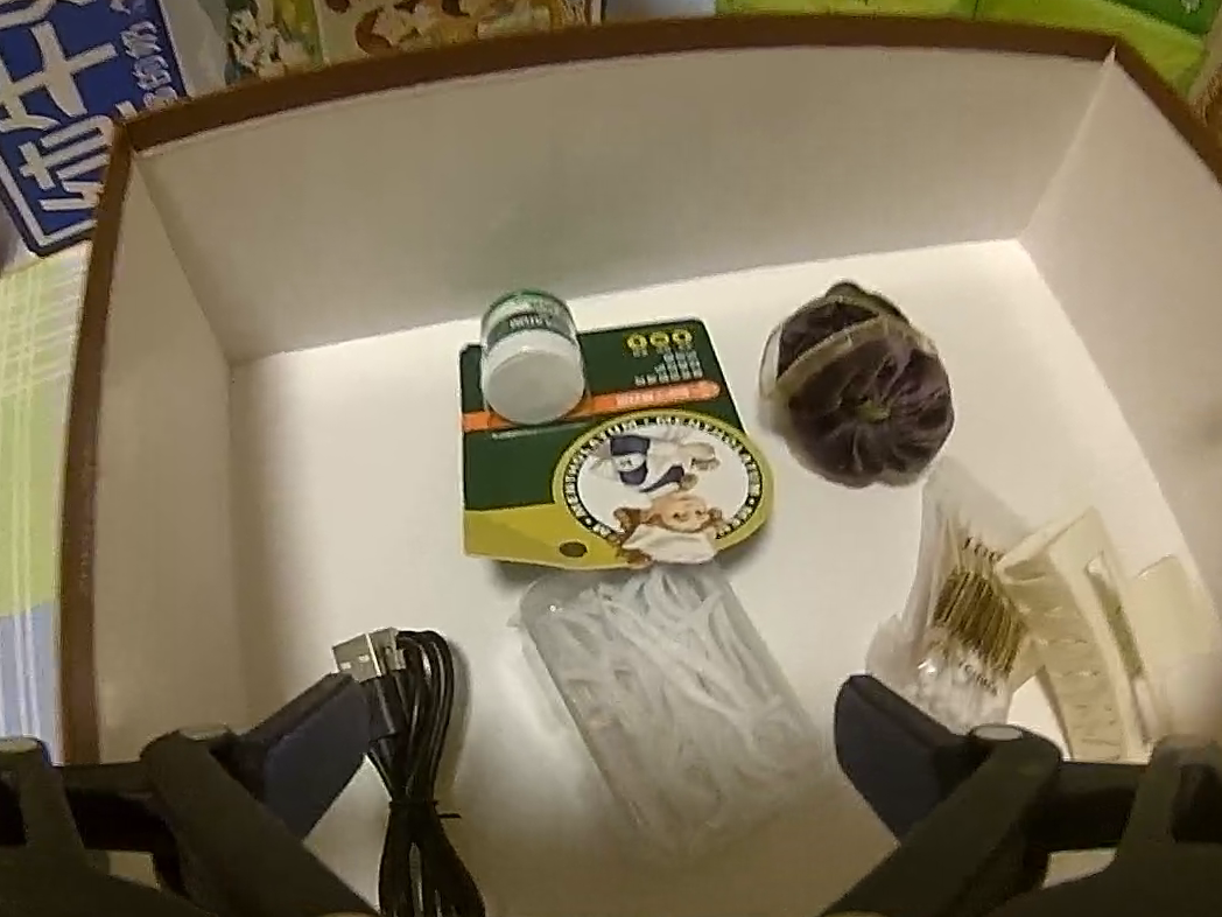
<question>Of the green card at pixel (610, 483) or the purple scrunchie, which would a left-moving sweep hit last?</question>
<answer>the green card</answer>
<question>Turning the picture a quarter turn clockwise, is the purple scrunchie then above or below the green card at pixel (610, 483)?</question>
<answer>below</answer>
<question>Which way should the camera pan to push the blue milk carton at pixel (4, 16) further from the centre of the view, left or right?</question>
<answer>right</answer>
